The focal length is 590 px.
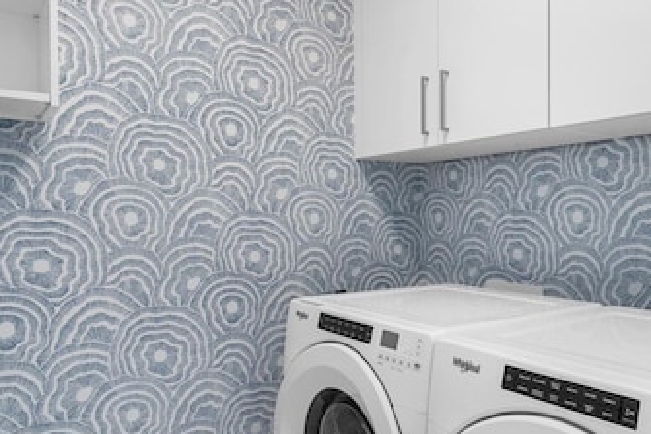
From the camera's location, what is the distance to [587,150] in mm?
1789

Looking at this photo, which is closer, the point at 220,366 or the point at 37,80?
the point at 37,80

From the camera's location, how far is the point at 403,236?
244 cm

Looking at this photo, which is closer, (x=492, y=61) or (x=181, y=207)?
(x=492, y=61)

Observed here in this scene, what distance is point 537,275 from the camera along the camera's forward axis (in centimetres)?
195

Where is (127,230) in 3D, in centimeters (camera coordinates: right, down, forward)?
(-61, 5, 188)

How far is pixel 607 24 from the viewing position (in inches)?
52.4

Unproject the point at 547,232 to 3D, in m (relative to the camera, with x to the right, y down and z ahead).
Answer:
(0.75, 0.05, 1.92)

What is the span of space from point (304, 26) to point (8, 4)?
3.13ft

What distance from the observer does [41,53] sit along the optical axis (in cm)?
168

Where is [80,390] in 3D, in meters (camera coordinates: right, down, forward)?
(-0.73, 0.52, 1.81)

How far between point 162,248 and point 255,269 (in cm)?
33

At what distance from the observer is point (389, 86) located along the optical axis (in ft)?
6.83

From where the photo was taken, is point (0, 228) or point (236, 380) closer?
point (0, 228)

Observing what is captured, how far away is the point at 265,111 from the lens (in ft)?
6.97

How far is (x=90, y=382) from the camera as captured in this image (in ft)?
5.98

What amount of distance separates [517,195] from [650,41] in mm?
838

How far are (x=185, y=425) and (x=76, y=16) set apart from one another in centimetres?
132

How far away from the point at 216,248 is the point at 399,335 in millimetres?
910

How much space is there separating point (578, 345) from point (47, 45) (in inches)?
57.2

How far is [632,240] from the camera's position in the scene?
165cm
